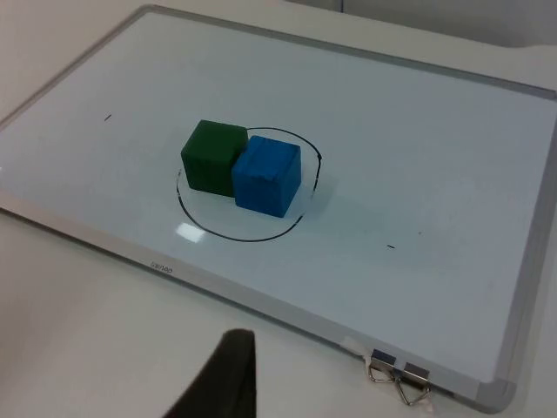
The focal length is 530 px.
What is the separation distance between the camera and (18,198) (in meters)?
0.530

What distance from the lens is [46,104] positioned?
2.065 ft

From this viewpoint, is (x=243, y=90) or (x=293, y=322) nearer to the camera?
(x=293, y=322)

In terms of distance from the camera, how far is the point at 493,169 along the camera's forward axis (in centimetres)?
51.9

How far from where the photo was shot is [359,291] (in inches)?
17.17

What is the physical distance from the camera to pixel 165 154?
55.9 cm

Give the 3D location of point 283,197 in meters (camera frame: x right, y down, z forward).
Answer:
(0.005, -0.024, 0.472)

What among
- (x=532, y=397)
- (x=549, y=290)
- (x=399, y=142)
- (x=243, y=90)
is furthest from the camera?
(x=243, y=90)

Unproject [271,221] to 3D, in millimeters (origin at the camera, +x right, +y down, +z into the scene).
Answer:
(-6, -2, 489)

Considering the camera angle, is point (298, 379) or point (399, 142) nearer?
point (298, 379)

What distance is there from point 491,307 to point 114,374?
0.972 ft

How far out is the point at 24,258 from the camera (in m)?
0.483

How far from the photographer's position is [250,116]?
0.592 m

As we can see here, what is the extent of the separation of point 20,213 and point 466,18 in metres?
0.596

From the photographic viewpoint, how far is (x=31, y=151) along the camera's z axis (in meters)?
0.576

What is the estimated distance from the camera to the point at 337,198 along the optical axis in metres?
0.503

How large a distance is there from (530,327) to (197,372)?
0.843 feet

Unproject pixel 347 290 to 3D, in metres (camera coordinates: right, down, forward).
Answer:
(0.058, 0.055, 0.437)

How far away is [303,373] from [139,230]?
204mm

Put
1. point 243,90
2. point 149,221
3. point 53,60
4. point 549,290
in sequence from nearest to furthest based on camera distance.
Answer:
point 549,290, point 149,221, point 243,90, point 53,60

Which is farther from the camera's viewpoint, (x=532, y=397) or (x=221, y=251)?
(x=221, y=251)

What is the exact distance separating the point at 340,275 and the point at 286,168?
10.4 centimetres

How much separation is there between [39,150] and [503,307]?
1.584 feet
